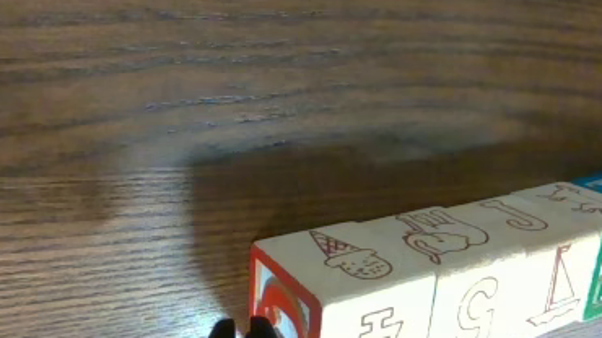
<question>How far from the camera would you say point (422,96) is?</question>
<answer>Approx. 5.7 in</answer>
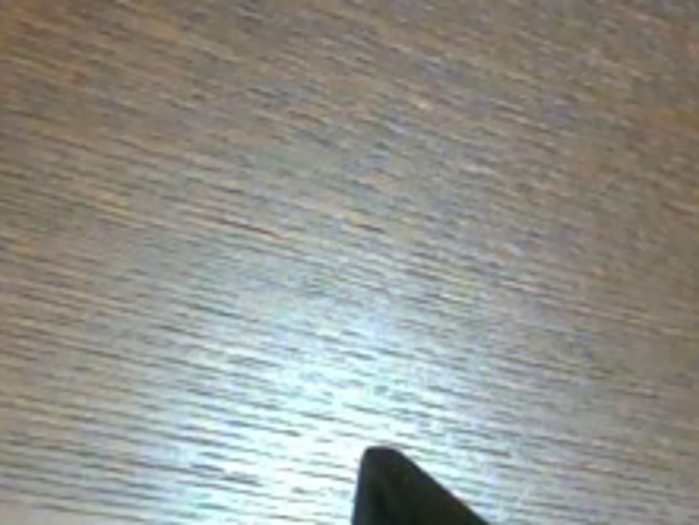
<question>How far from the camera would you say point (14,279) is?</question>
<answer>Approx. 6.0 in</answer>
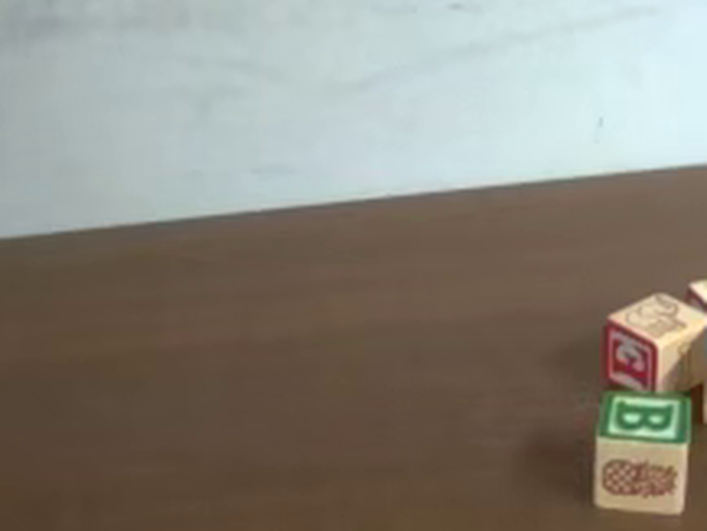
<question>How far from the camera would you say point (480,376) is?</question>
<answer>Approx. 17.7 in</answer>
